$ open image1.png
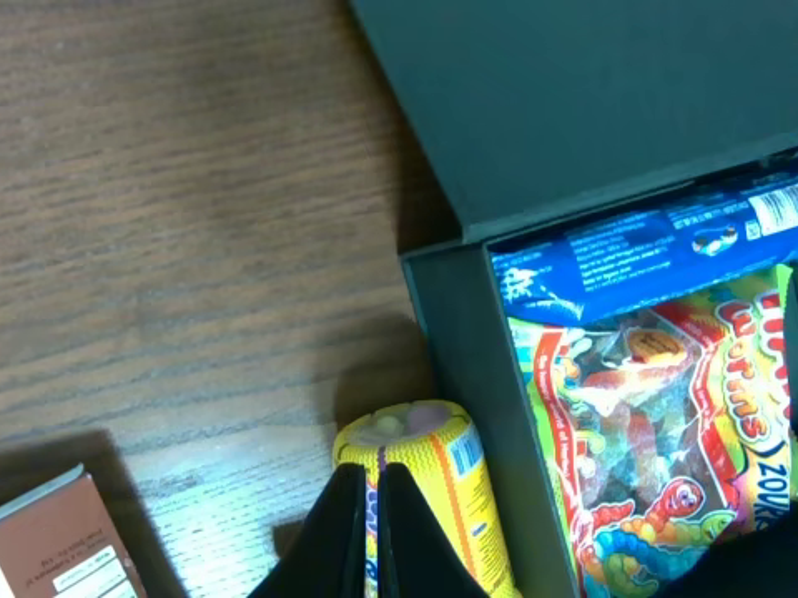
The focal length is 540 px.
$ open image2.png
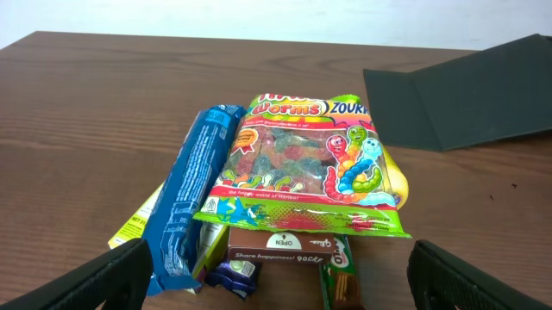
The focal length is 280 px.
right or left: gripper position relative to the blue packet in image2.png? right
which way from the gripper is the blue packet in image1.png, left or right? right
